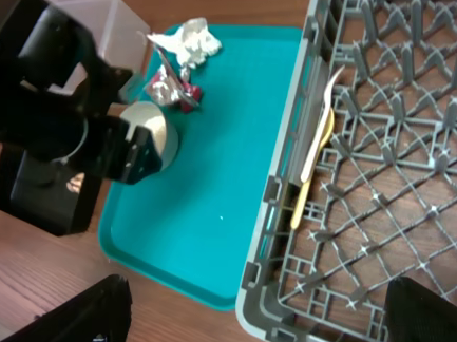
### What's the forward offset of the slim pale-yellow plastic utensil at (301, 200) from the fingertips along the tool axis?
I'd say 29.6 cm.

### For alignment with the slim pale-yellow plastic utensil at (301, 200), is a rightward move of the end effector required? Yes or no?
Yes

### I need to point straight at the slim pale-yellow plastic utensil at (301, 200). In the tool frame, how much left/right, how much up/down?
The gripper should go 5.1 cm to the right and 13.9 cm down.

